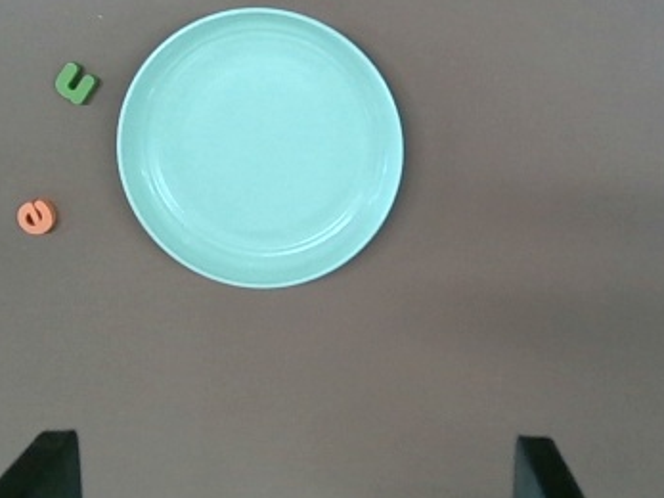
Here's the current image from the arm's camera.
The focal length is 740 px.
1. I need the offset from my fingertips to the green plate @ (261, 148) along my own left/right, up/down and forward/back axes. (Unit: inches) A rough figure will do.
left 2, up 2 and forward 15
